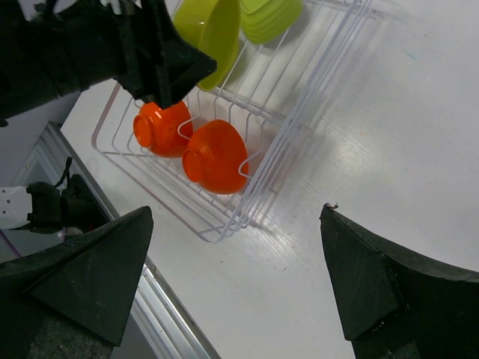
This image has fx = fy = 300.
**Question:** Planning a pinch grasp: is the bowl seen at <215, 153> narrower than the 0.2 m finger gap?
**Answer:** Yes

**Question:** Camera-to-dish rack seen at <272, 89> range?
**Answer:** Somewhere near 0.481 m.

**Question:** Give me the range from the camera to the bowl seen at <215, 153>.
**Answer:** It's roughly 0.391 m from the lens.

